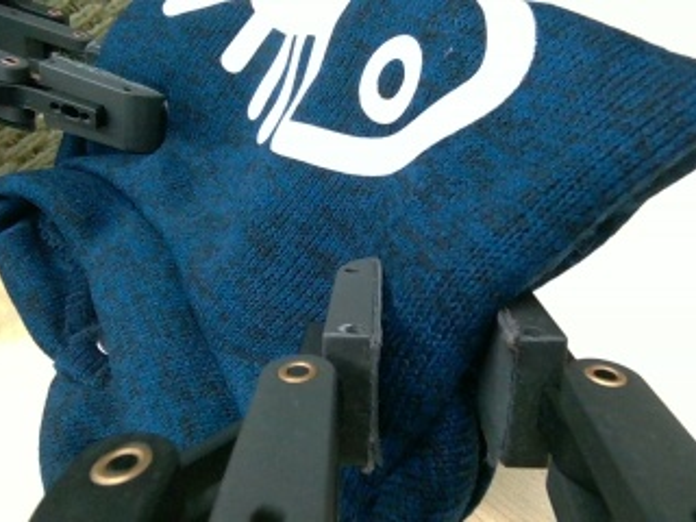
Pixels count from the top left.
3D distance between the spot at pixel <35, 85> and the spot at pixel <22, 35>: 44 mm
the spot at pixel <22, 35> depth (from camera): 194 mm
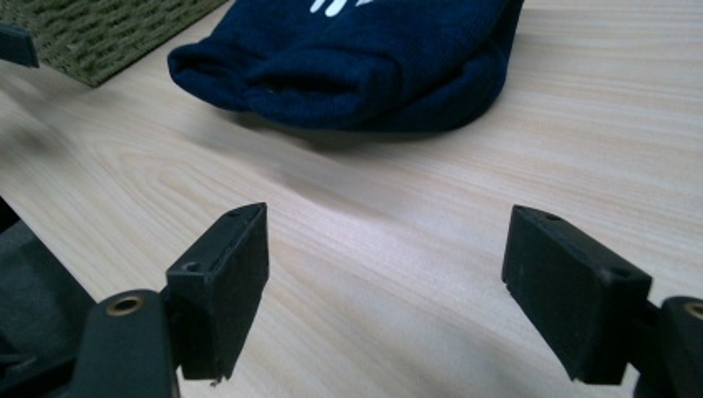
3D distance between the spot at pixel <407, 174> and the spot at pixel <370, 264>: 51 mm
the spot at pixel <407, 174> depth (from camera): 176 mm
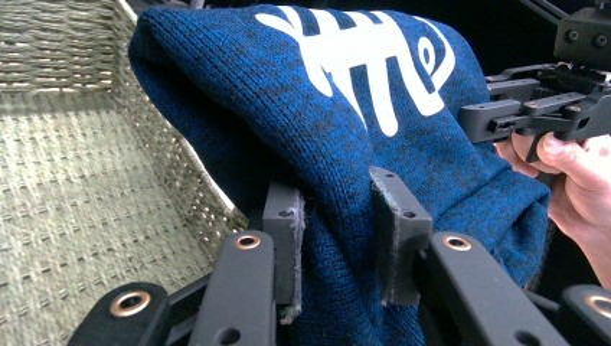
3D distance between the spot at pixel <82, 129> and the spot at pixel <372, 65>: 296 mm
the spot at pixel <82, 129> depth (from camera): 305 mm
